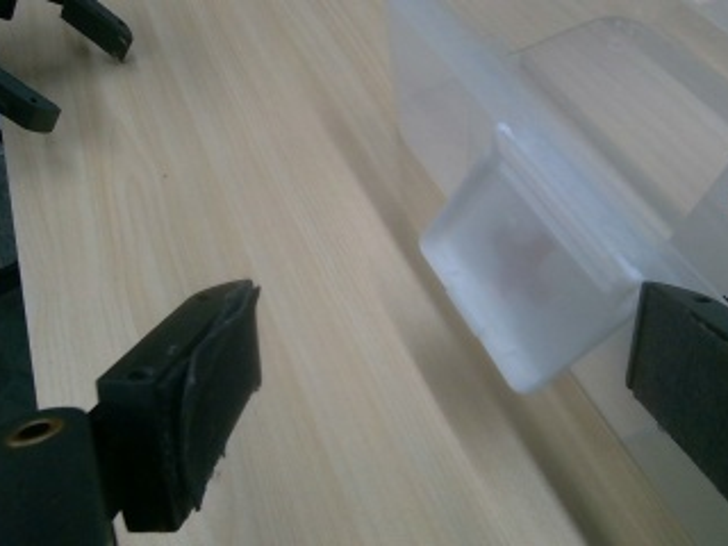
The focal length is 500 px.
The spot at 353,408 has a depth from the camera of 21 centimeters.
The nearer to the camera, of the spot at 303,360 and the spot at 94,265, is the spot at 303,360.
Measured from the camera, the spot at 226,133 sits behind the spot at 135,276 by 4 centimeters.
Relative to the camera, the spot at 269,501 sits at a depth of 20 centimeters.
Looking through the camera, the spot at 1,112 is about 27 centimeters away.
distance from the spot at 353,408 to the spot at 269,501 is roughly 5 centimeters
